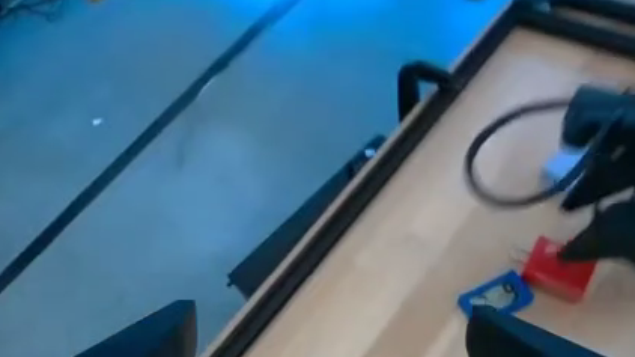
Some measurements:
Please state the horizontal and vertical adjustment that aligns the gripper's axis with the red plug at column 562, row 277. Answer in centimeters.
right: 25.0cm, down: 13.5cm
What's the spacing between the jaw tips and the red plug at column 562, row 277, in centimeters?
42.8cm
